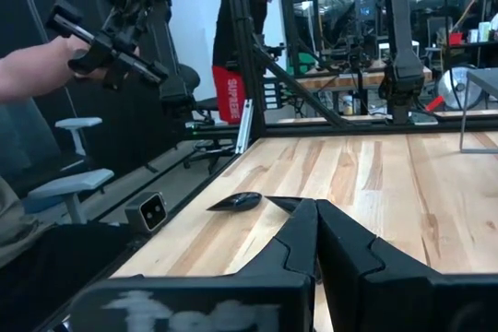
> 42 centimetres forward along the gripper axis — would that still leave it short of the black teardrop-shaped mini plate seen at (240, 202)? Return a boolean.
False
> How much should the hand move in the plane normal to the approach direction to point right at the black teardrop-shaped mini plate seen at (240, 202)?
Left 9.4 centimetres / down 16.1 centimetres.
